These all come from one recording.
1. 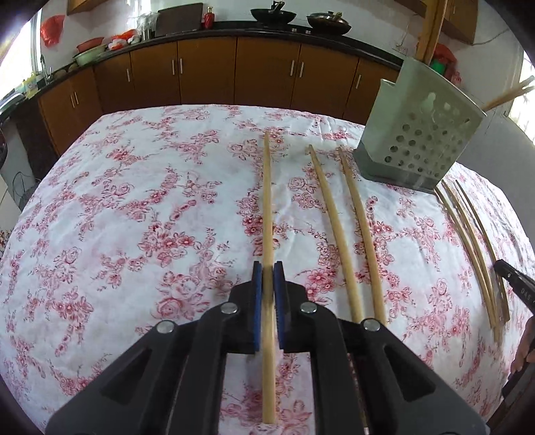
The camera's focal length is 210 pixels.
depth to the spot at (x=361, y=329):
2.5 inches
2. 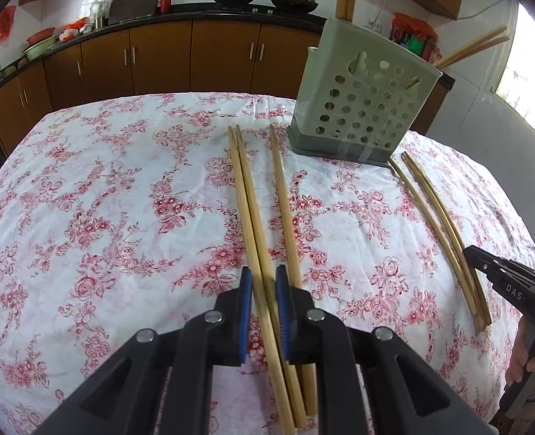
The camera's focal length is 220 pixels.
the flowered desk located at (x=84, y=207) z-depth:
5.2 inches
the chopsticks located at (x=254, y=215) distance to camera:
6.2 inches
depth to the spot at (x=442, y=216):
8.0 inches
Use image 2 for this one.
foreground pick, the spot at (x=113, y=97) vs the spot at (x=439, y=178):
The spot at (x=439, y=178)
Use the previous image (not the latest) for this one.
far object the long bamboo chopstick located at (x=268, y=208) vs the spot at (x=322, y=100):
The spot at (x=322, y=100)
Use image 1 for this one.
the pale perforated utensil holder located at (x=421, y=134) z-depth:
5.8 inches
